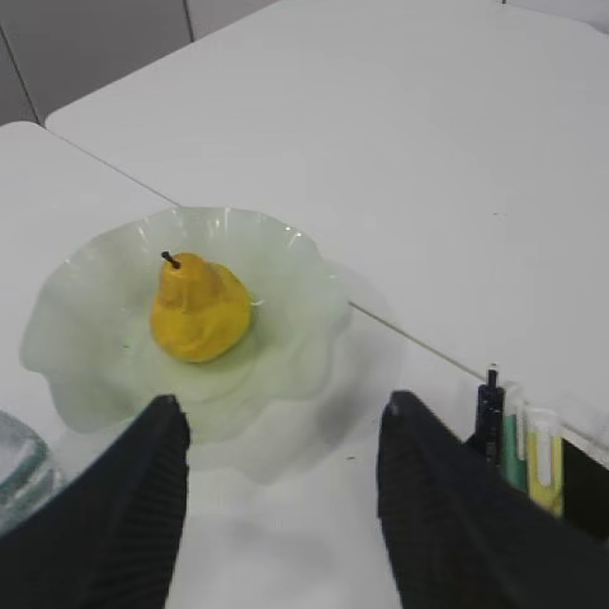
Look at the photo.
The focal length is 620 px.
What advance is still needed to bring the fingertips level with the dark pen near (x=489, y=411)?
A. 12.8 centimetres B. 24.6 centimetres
A. 12.8 centimetres

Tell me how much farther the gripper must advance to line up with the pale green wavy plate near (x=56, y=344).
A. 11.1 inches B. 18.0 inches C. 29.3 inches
A. 11.1 inches

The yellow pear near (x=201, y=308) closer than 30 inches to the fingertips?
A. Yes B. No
A. Yes

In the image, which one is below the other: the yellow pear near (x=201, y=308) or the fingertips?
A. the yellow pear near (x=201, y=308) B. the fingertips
B. the fingertips

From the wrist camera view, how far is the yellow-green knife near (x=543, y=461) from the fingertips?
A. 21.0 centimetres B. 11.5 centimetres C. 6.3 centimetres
A. 21.0 centimetres

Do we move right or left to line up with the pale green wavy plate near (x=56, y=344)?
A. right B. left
B. left

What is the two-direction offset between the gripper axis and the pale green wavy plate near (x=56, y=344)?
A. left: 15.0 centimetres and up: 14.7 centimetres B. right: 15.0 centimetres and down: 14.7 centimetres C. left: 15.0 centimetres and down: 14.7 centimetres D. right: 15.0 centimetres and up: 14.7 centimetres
C. left: 15.0 centimetres and down: 14.7 centimetres

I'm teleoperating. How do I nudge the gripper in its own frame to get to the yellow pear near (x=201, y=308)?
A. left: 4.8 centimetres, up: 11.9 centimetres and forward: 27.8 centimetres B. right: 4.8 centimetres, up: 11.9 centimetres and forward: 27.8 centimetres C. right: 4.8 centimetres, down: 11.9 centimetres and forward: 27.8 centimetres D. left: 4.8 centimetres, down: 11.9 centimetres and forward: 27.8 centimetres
D. left: 4.8 centimetres, down: 11.9 centimetres and forward: 27.8 centimetres

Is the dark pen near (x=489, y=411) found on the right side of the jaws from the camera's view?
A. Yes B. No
A. Yes

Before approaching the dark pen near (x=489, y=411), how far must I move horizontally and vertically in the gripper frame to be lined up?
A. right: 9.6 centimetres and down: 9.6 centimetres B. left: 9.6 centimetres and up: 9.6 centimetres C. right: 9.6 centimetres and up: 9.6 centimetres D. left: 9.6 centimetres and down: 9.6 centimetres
A. right: 9.6 centimetres and down: 9.6 centimetres

